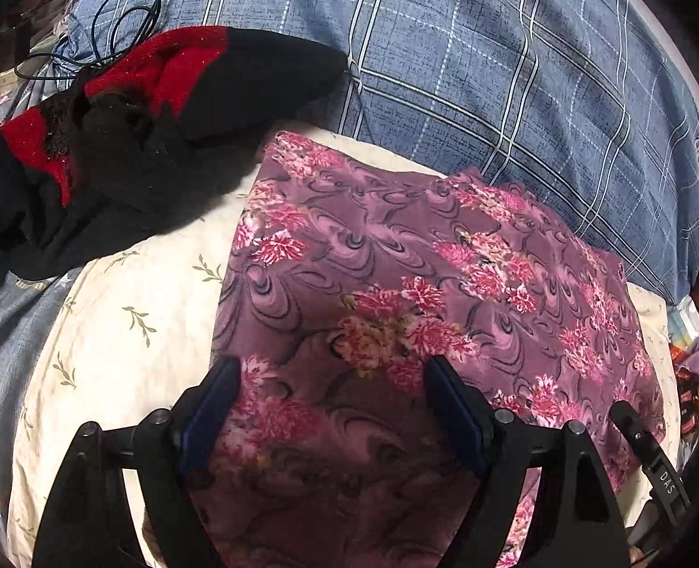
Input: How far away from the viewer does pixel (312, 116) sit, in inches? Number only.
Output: 8.5
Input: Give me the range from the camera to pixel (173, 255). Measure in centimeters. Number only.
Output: 13.3
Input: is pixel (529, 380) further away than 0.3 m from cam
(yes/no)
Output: No
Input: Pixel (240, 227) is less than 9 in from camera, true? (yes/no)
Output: Yes
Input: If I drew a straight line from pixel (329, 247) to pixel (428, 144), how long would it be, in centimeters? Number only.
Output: 15.6
